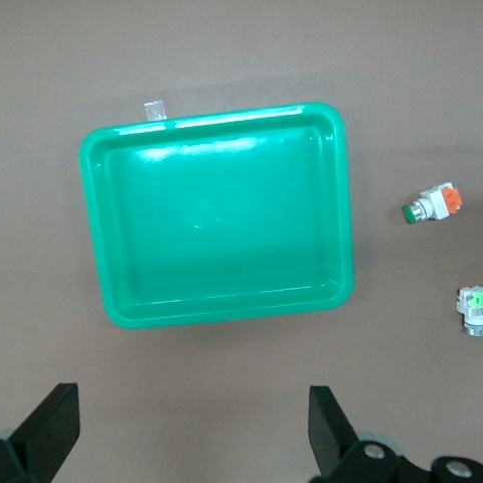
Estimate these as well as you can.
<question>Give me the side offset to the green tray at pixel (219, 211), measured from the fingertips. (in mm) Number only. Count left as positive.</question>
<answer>-10</answer>
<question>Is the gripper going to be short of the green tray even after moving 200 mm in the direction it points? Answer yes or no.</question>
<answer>yes</answer>
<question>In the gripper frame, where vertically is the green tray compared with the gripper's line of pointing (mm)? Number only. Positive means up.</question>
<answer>76</answer>
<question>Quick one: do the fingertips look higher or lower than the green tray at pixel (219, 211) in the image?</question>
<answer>lower</answer>
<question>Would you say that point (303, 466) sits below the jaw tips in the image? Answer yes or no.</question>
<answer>yes</answer>
